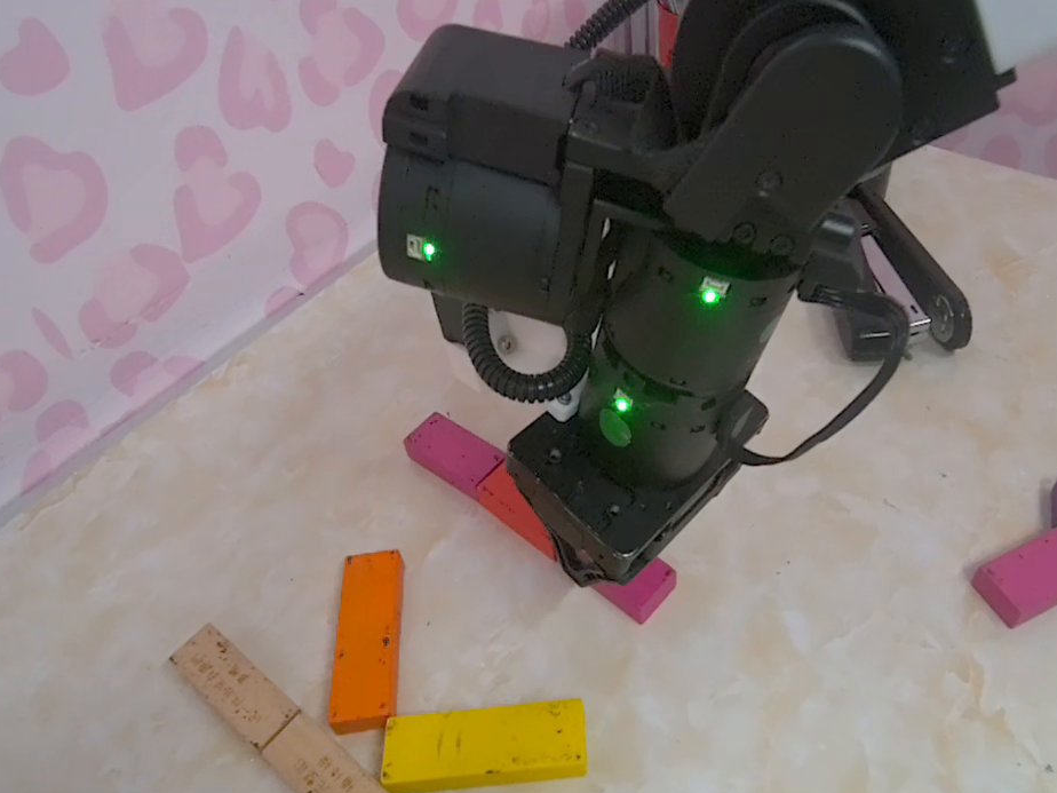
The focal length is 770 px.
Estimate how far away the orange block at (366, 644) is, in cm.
37.6
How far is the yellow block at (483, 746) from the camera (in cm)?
34.3
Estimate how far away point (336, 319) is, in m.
0.554
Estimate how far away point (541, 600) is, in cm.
40.3
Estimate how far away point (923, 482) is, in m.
0.430
